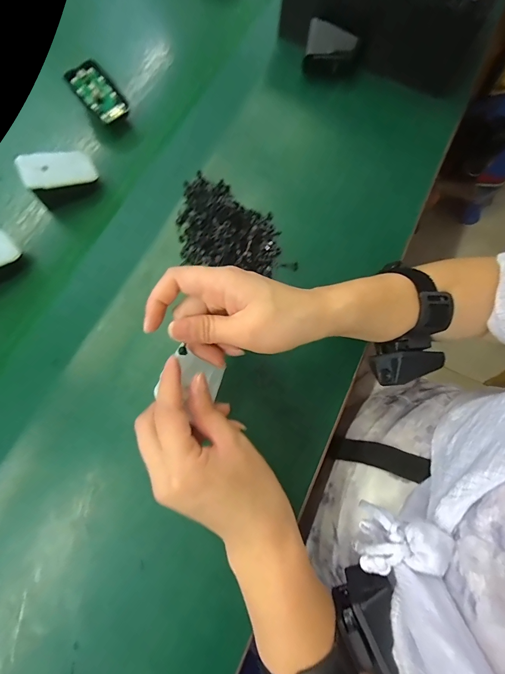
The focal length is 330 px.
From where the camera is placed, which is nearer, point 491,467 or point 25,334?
point 491,467

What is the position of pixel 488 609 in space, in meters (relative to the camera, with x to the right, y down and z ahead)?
(0.116, 0.134, 0.163)

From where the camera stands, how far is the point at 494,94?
80.6 cm

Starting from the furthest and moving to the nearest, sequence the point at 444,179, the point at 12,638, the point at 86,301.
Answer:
the point at 444,179 > the point at 86,301 > the point at 12,638

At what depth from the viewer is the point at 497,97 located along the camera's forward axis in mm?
813

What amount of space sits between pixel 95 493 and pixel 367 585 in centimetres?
22.0

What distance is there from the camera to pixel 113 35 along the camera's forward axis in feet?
4.57

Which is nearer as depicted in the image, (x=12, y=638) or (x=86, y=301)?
(x=12, y=638)

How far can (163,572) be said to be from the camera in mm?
272

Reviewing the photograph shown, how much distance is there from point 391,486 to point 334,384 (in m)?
0.10

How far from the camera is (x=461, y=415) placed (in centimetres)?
30.0

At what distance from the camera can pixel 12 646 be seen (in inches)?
9.65

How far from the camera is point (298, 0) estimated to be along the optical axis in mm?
391

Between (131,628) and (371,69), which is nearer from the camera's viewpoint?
(131,628)

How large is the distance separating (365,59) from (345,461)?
48.2cm

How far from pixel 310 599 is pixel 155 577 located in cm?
13.3

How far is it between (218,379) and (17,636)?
0.24 meters

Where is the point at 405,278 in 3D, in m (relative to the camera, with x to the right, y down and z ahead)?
(0.125, -0.048, 0.271)

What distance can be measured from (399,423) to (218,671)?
0.824 ft

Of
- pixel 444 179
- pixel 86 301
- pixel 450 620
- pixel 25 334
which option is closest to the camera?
pixel 450 620

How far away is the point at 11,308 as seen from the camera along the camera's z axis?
0.35m

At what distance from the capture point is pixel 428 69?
0.40m

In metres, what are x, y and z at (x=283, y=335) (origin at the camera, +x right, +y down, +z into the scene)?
(0.021, -0.001, 0.228)
